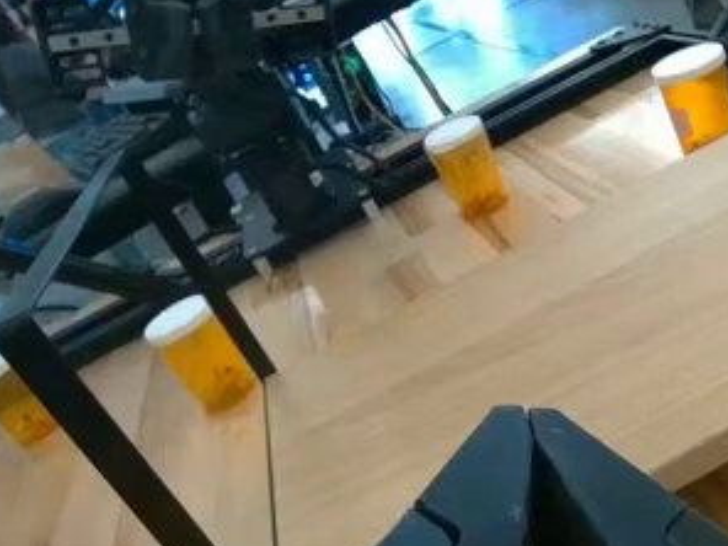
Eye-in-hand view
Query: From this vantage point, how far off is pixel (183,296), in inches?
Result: Roughly 28.9 inches from the viewpoint.
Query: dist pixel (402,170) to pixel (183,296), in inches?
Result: 9.0 inches or so.
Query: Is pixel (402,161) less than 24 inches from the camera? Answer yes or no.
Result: No
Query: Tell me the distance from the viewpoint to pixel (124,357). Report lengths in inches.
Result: Maybe 28.2 inches.
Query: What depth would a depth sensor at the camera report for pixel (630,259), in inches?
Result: About 14.2 inches from the camera.
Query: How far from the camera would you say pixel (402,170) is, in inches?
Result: Maybe 29.6 inches.
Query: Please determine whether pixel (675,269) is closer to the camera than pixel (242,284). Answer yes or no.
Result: Yes
